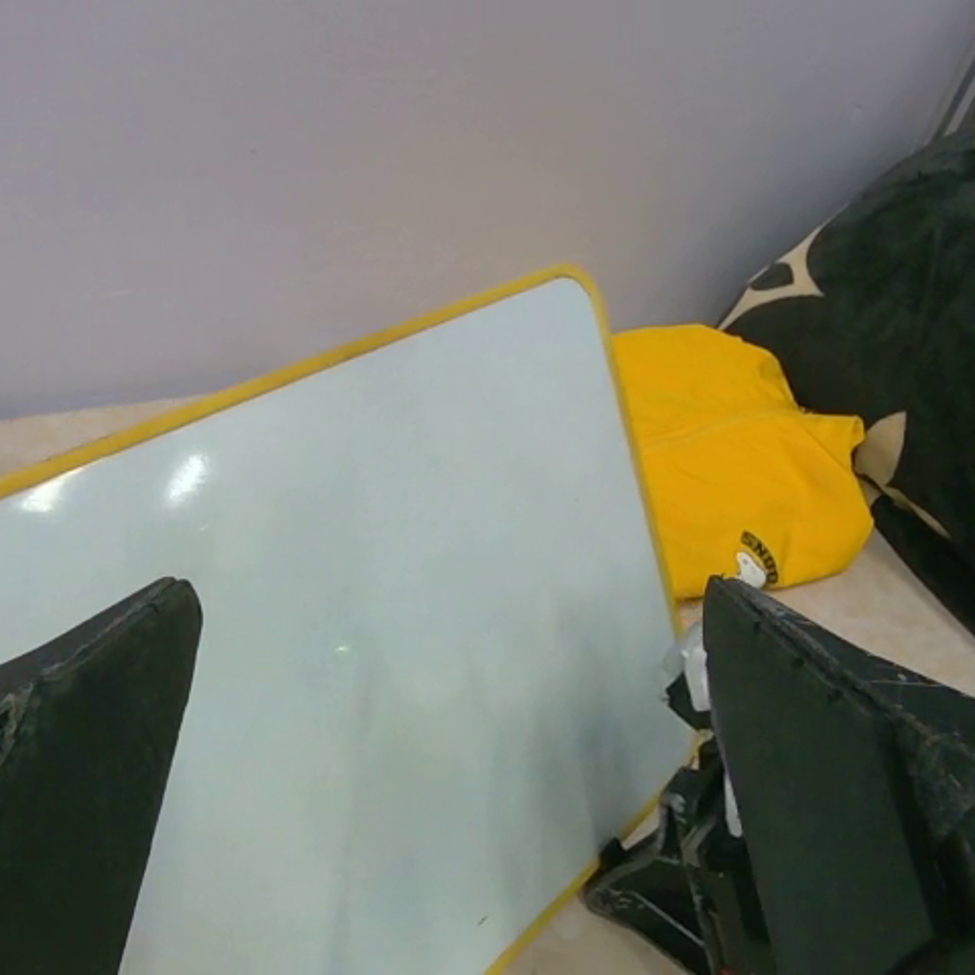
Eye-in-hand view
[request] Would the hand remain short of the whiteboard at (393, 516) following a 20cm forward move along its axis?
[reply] No
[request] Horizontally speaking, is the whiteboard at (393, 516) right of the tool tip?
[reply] No
